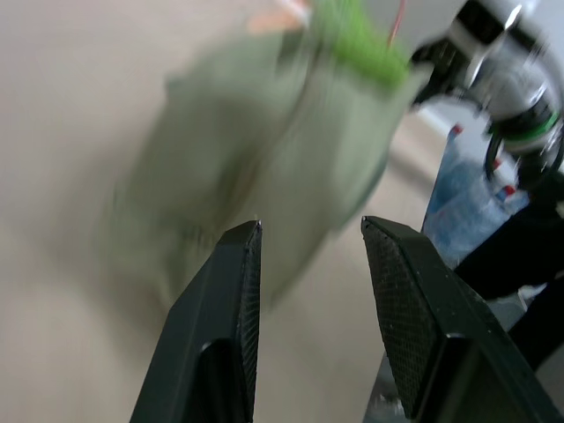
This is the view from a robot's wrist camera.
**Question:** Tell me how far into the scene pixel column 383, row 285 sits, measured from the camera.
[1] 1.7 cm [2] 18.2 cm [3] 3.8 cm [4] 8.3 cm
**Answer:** [4] 8.3 cm

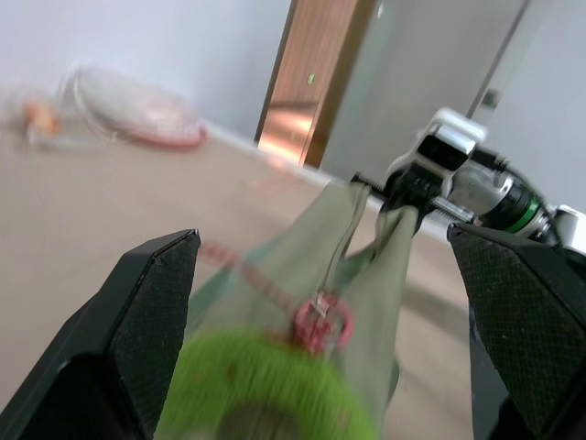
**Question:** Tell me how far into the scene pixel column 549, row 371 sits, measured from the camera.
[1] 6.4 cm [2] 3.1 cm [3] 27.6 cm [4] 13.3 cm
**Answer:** [1] 6.4 cm

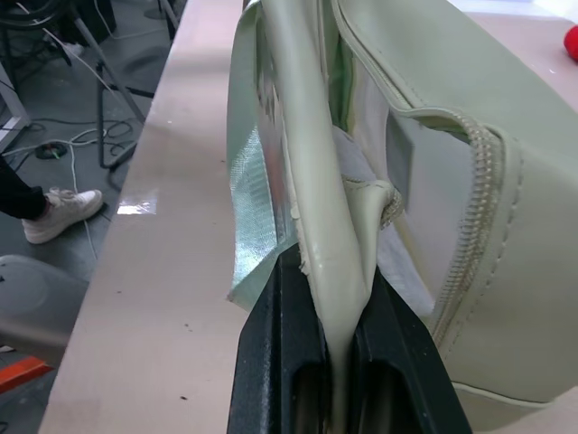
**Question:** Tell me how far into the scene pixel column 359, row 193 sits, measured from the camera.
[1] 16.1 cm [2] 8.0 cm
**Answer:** [2] 8.0 cm

